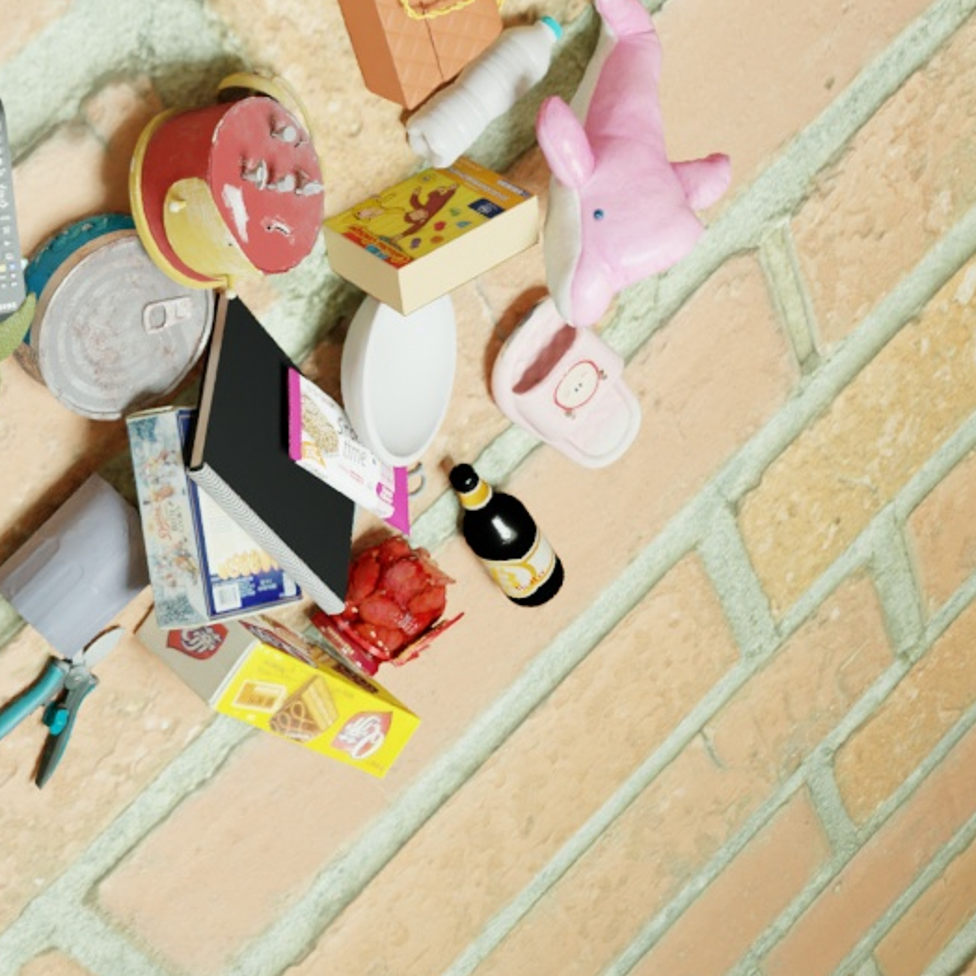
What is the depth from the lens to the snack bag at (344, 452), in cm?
128.0
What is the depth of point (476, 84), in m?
1.204
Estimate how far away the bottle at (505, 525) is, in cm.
146.2
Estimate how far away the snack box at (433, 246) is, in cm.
122.7
